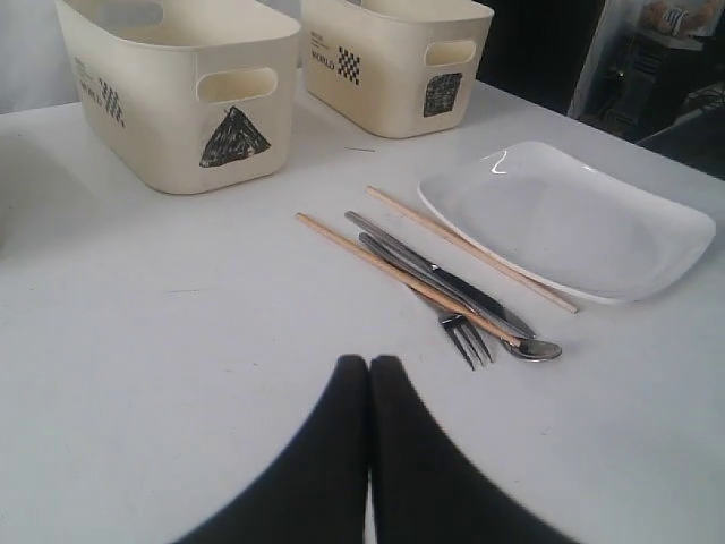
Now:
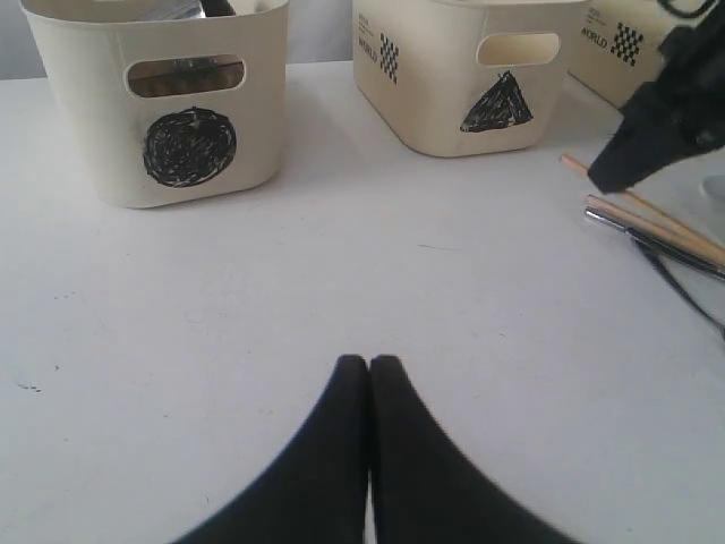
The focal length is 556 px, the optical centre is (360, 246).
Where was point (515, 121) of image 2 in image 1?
[255, 151]
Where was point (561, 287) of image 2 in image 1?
[308, 303]
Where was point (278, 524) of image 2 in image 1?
on the gripper
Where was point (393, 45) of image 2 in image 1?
[113, 89]
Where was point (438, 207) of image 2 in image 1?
[190, 246]
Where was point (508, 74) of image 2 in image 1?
[234, 109]
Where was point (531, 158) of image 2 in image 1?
[280, 180]
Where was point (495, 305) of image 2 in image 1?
[247, 335]
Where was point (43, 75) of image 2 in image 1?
out of view
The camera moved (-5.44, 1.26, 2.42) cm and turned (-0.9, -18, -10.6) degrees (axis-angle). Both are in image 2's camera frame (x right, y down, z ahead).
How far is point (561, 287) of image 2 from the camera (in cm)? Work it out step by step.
Match in image 1: (308, 303)
Lens distortion: small
Corrected for the turn = (308, 303) rotated by (0.9, 18, 10.6) degrees = (475, 301)
Parallax in x = 475 − 561 = -86 px
Pixels from centre = 475 − 360 = 115 px
Depth = (focal length × move right − pixels from centre × move ahead) / parallax = (556 × (-5.44) − 115 × 2.42) / (-86) = (-3024.64 − 278.3) / (-86) = -3302.94 / (-86) = 38.4 cm
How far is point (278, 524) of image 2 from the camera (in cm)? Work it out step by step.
Match in image 1: it moves with the camera, so can't triangulate
Estimated depth ≈ 6.2 cm
